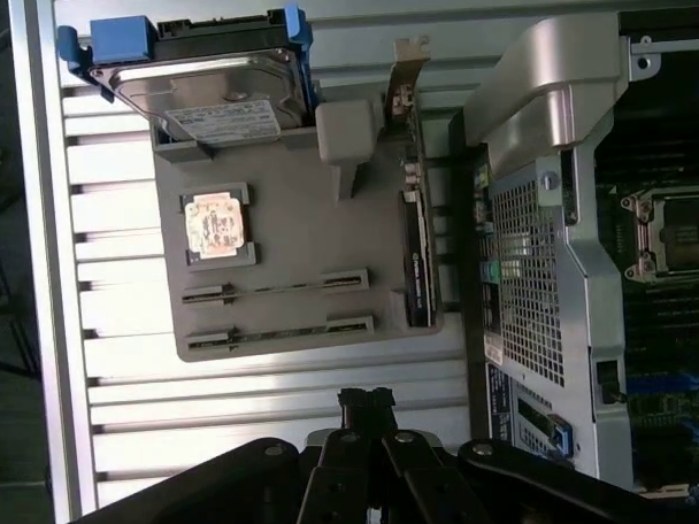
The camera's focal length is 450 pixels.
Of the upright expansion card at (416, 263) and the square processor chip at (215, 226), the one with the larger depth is the square processor chip.
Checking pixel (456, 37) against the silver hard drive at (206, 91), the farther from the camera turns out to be pixel (456, 37).
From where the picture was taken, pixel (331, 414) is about 14.6 inches away.
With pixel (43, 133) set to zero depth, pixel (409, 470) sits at -10.9 inches.
